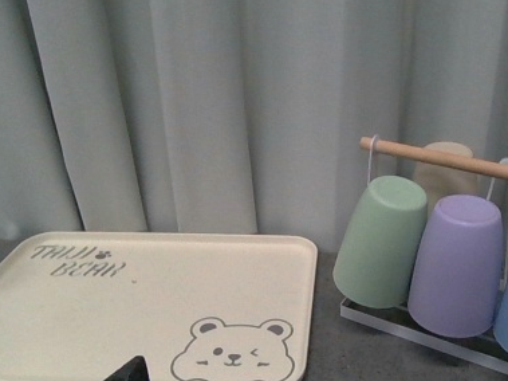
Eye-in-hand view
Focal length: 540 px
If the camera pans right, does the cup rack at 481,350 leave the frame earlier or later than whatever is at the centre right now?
later
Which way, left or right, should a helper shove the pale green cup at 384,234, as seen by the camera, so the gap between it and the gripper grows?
right
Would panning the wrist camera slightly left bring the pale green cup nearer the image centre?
no
